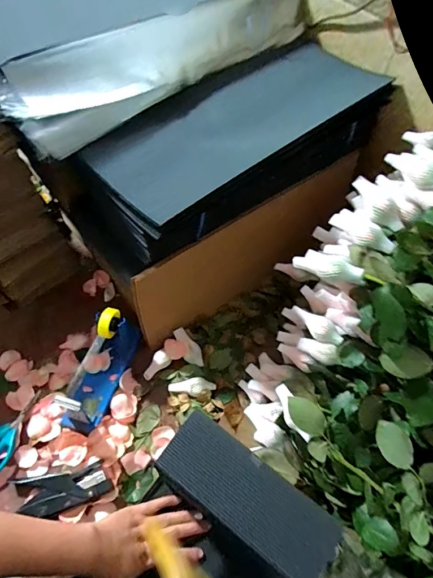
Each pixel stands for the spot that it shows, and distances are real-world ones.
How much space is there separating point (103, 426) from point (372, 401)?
42.4 cm

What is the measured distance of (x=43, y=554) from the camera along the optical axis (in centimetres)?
43.1

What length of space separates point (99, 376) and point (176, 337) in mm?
156

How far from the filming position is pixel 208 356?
2.455ft

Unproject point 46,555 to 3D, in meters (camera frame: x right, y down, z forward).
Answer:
(-0.189, 0.295, 0.434)

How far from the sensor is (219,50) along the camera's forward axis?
2.261ft

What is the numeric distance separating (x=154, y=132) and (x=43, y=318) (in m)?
0.460

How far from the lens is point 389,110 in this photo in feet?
2.464

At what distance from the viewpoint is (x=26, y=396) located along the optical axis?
0.689 meters

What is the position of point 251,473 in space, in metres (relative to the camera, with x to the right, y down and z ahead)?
(0.042, 0.220, 0.469)

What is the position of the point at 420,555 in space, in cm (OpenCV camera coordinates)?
(25.2, 33.0, 48.5)

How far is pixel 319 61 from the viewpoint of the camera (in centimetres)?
76.9

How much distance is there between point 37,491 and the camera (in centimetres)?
60.0

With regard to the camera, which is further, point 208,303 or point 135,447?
point 208,303

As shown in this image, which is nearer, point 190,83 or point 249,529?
point 249,529

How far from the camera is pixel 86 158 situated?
0.562 m

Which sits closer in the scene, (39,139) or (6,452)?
(39,139)

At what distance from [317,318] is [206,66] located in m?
0.478

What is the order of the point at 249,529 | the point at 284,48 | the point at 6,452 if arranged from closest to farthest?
the point at 249,529, the point at 6,452, the point at 284,48

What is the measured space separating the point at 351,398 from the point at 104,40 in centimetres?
62.8

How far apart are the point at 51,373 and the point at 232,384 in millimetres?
330

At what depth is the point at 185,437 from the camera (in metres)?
0.487

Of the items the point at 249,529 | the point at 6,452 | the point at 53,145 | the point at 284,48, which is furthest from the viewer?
the point at 284,48
